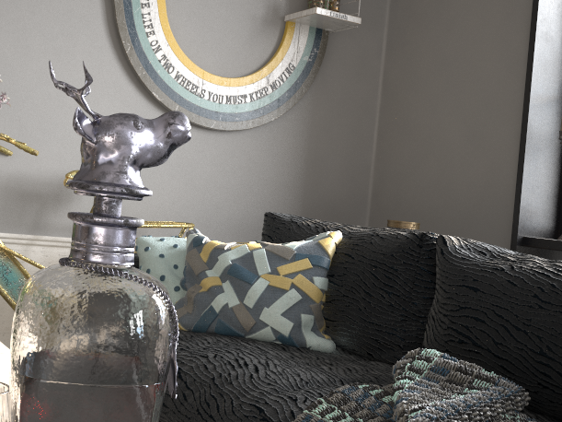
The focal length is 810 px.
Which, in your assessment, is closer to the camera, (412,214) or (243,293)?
(243,293)

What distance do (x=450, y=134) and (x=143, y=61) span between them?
4.64ft

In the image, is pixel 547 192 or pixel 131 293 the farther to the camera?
pixel 547 192

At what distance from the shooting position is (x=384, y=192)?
4084 millimetres

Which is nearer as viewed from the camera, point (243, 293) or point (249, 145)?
point (243, 293)

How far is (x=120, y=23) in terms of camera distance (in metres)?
3.35

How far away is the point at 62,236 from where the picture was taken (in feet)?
10.9

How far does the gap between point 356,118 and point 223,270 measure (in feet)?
6.00

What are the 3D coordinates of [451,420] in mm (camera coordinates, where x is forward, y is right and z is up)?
(1466, 295, -364)

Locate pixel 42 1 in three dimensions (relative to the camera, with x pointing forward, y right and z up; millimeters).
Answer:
(3203, -964, 848)

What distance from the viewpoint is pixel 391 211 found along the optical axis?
159 inches

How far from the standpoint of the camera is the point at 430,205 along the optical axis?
12.5 feet

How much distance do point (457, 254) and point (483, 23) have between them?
179cm

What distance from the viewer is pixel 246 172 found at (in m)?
3.77

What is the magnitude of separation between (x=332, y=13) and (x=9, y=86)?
1.46 metres

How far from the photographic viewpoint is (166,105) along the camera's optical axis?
3493mm

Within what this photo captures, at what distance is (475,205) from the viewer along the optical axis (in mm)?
3581

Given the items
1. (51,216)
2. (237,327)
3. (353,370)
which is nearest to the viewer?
(353,370)

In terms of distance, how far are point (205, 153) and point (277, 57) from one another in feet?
1.89

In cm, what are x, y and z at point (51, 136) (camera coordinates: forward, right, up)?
(326, -94, 30)

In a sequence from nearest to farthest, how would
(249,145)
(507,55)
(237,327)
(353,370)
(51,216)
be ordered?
(353,370)
(237,327)
(51,216)
(507,55)
(249,145)

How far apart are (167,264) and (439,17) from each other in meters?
1.94

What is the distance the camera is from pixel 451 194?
3.70 metres
